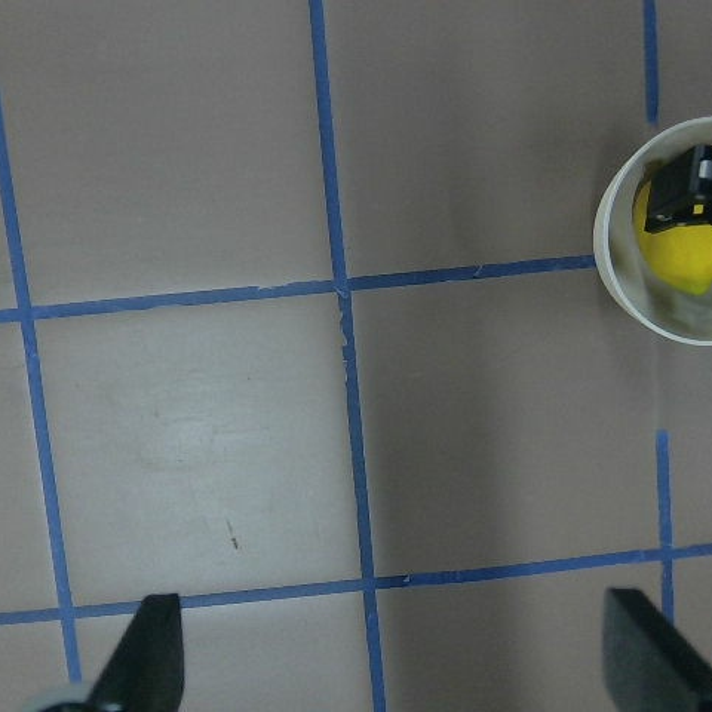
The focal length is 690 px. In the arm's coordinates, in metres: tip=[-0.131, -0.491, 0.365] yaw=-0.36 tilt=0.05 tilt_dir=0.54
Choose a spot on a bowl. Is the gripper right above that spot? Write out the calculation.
Bowl: at (687, 328)
Where the gripper would land: (339, 398)
Offset right in the picture ≈ 0.245 m
Offset up in the picture ≈ 0.050 m
Picture right, in the arm's axes = (cos(yaw), sin(yaw)) = (cos(-0.36), sin(-0.36)) = (0.936, -0.352)
Picture up, in the arm's axes = (-sin(yaw), cos(yaw)) = (0.352, 0.936)
Move = offset right * picture right + offset up * picture up = 0.245 * (0.936, -0.352) + 0.050 * (0.352, 0.936) = (0.247, -0.039) m
New position = tip + move = (-0.131, -0.491) + (0.247, -0.039) = (0.116, -0.530) m
Distance to move = sqrt(0.247^2 + (-0.039)^2) = 0.250 m
Lined up (within 0.02 m)? 0.250 >= 0.02, so no
